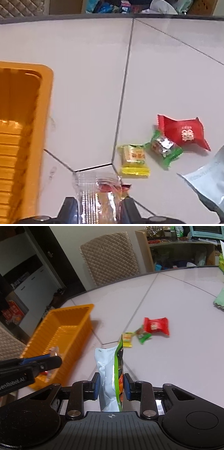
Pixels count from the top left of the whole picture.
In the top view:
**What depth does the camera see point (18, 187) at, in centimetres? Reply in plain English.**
The distance between the lens and point (18, 187) is 26.2 centimetres.

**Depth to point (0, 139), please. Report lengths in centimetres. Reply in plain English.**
The range from the camera to point (0, 139) is 33.8 centimetres.

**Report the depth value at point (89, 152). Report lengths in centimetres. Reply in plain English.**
In camera coordinates, point (89, 152) has a depth of 35.4 centimetres.

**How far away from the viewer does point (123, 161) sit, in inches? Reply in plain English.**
From the lens, point (123, 161) is about 13.6 inches away.

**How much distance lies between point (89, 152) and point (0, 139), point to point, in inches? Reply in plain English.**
The real-world distance between point (89, 152) and point (0, 139) is approximately 4.0 inches.

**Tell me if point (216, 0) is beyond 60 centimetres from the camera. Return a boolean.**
true

